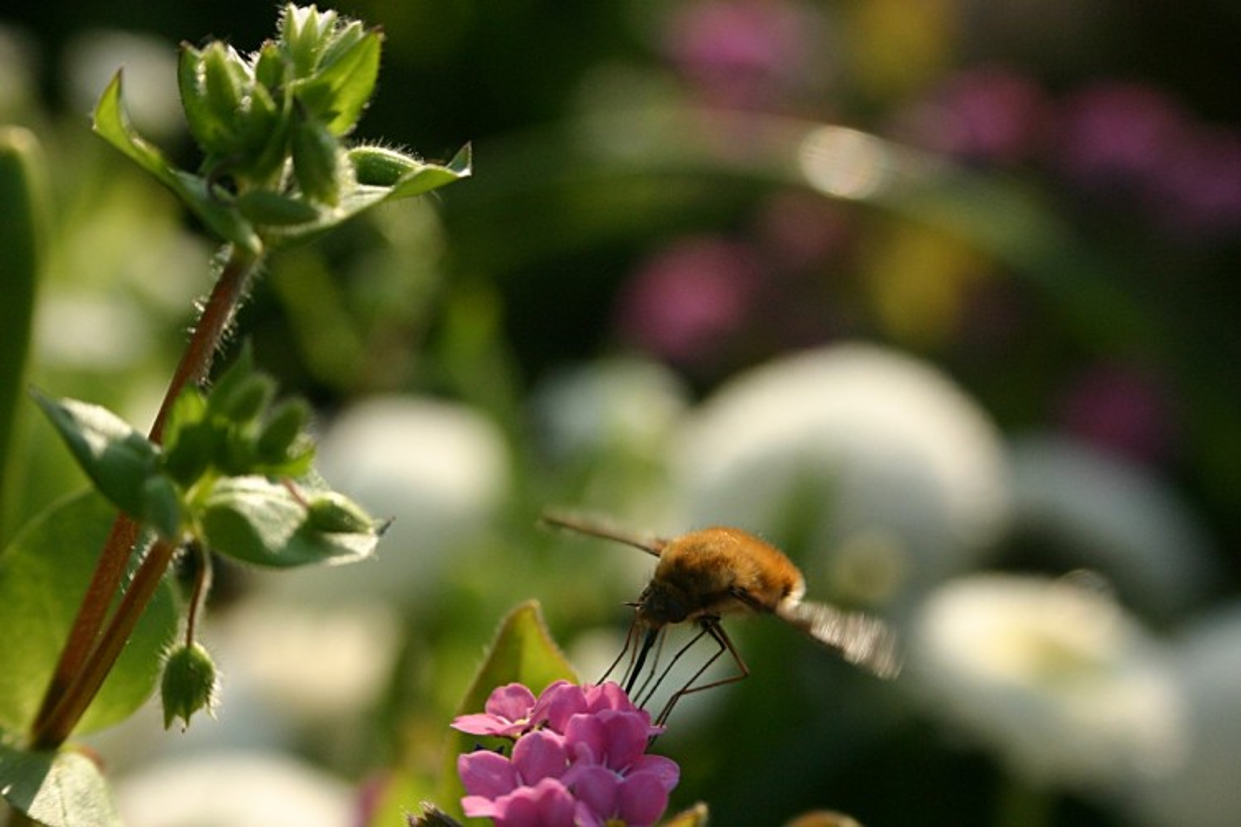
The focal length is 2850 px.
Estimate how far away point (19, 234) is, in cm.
21.1
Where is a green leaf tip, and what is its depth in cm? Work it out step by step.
Position in the image: (116, 462)
Edges: (32, 389), (179, 536)
Apparent span = √((179 − 32)² + (536 − 389)²) = 208 px
Physical span ≈ 1.1 cm
Distance = focal length × physical span ÷ apparent span = 2850 × 1.1 ÷ 208 = 15.1 cm
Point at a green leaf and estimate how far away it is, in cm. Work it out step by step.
Position in the image: (500, 669)
Edges: (437, 803), (541, 612)
Apparent span = √((541 − 437)² + (803 − 612)²) = 217 px
Physical span ≈ 1.4 cm
Distance = focal length × physical span ÷ apparent span = 2850 × 1.4 ÷ 217 = 18.4 cm
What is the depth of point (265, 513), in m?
0.16
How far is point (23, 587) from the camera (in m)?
0.18
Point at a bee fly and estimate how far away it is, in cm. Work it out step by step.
Position in the image: (722, 592)
Edges: (543, 520), (894, 639)
Apparent span = √((894 − 543)² + (639 − 520)²) = 371 px
Physical span ≈ 2.4 cm
Distance = focal length × physical span ÷ apparent span = 2850 × 2.4 ÷ 371 = 18.4 cm
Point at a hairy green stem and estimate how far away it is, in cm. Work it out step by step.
Position in the image: (124, 535)
Edges: (55, 743), (239, 252)
Apparent span = √((239 − 55)² + (743 − 252)²) = 524 px
Physical span ≈ 3.0 cm
Distance = focal length × physical span ÷ apparent span = 2850 × 3.0 ÷ 524 = 16.3 cm
